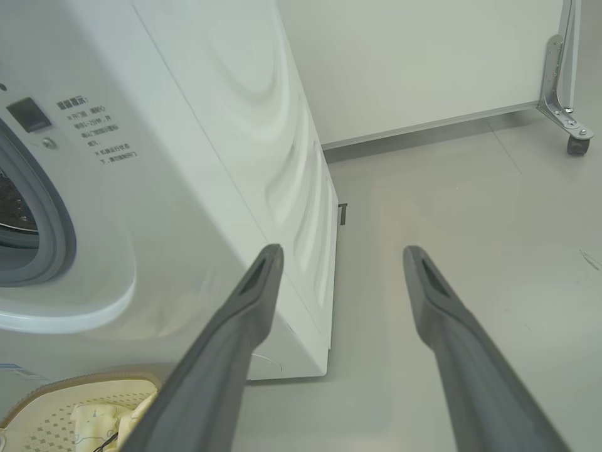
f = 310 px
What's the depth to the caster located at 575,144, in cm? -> 61.4 centimetres
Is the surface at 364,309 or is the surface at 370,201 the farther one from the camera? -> The surface at 370,201
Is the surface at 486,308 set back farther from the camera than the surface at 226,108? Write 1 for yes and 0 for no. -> 1
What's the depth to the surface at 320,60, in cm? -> 67.0 centimetres
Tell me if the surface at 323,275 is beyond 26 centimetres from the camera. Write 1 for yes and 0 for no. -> 1
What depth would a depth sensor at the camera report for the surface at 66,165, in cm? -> 23.7 centimetres
